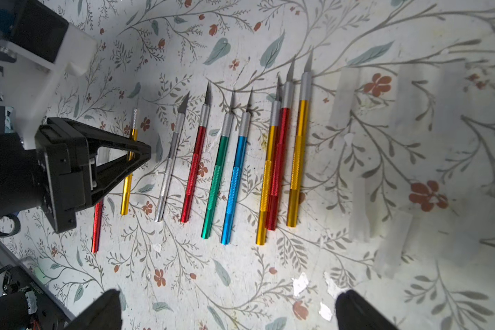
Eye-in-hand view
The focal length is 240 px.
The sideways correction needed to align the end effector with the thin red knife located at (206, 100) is 1 inch to the left.
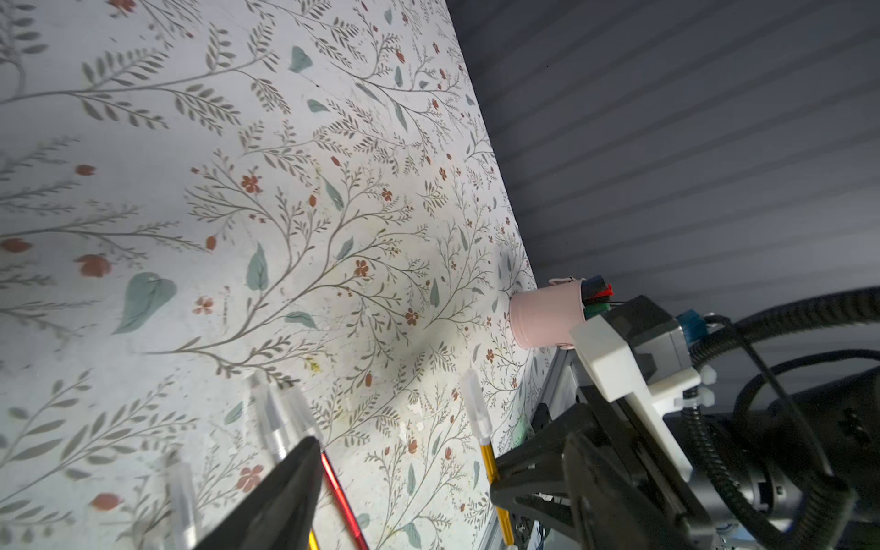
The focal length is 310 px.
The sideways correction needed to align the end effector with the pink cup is 6 inches to the right.
